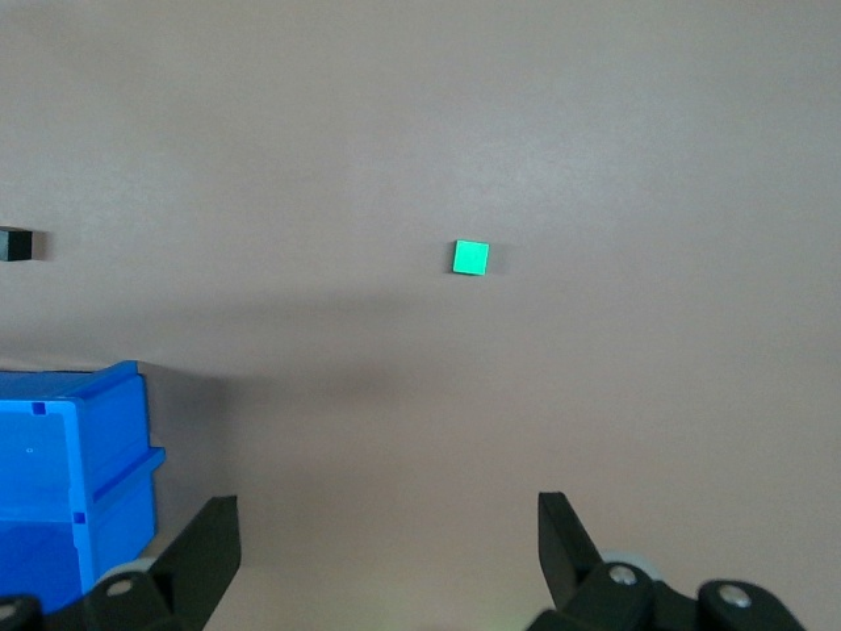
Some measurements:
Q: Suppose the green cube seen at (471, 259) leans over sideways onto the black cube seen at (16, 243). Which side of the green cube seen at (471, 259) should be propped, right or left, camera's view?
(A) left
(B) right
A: A
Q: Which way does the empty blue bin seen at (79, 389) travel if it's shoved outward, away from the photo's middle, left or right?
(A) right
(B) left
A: B
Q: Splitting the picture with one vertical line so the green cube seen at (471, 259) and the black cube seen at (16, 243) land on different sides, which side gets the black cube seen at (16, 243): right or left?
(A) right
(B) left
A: B
